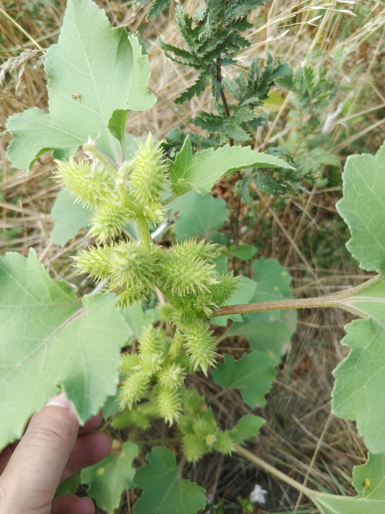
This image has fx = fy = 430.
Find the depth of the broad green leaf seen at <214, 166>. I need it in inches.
7.8

